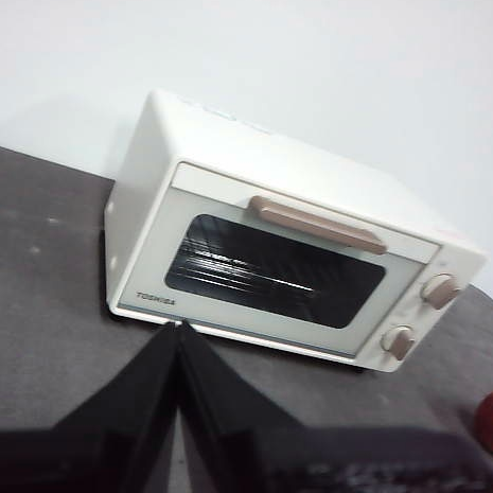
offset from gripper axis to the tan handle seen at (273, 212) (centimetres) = right by 7.9, down by 4.8
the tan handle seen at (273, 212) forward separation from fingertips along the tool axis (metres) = 0.276
